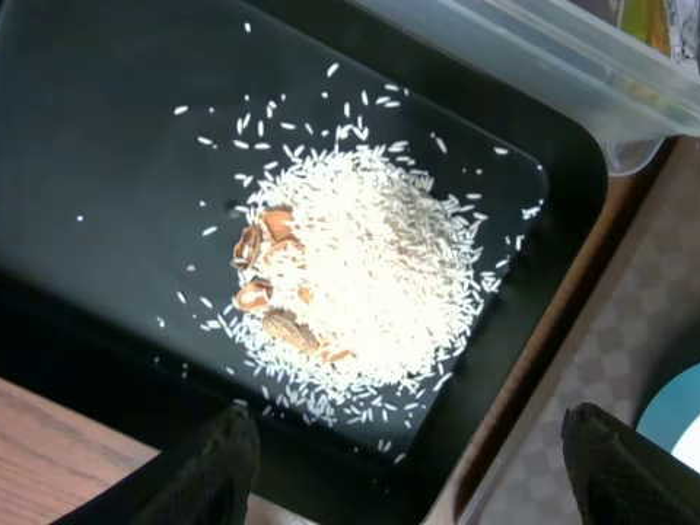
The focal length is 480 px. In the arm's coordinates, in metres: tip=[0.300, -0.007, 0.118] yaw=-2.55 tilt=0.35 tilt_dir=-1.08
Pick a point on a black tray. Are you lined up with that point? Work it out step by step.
Black tray: pixel (73, 146)
Where the gripper would land: (394, 310)
Error right in the picture ≈ -0.143 m
Error up in the picture ≈ 0.072 m
Picture right, in the arm's axes = (cos(yaw), sin(yaw)) = (cos(-2.55), sin(-2.55)) = (-0.830, -0.558)
Picture up, in the arm's axes = (-sin(yaw), cos(yaw)) = (0.558, -0.830)
Move = error right × picture right + error up × picture up = -0.143 × (-0.830, -0.558) + 0.072 × (0.558, -0.830) = (0.159, 0.020) m
New position = tip + move = (0.300, -0.007) + (0.159, 0.020) = (0.459, 0.013) m
Length of the move = √(0.159² + 0.020²) = 0.160 m
Lined up (within 0.02 m)? 0.160 ≥ 0.02, so no
